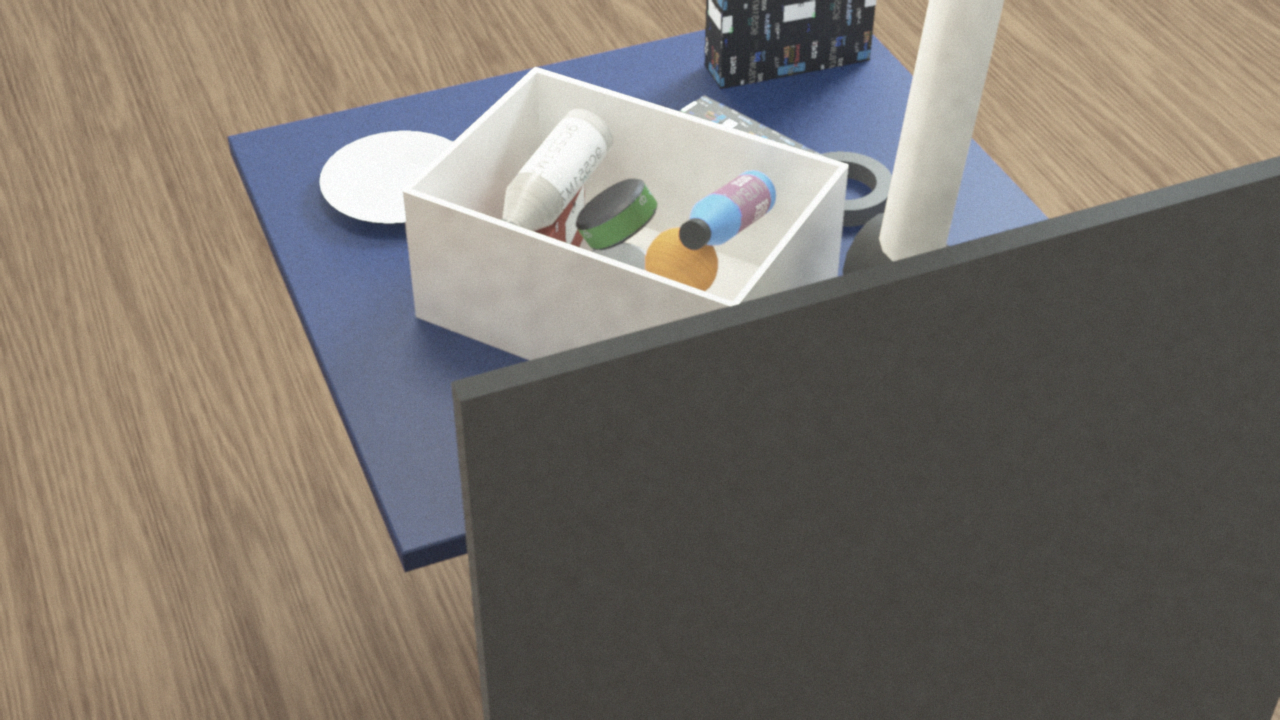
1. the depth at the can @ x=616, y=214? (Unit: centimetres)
roughly 182 centimetres
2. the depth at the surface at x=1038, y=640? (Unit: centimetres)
roughly 163 centimetres
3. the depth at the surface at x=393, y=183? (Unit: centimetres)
roughly 211 centimetres
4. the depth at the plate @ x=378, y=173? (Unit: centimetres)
roughly 212 centimetres
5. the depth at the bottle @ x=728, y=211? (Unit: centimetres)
roughly 178 centimetres
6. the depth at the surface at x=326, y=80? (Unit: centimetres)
roughly 369 centimetres
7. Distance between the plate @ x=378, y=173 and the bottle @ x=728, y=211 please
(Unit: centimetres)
roughly 53 centimetres
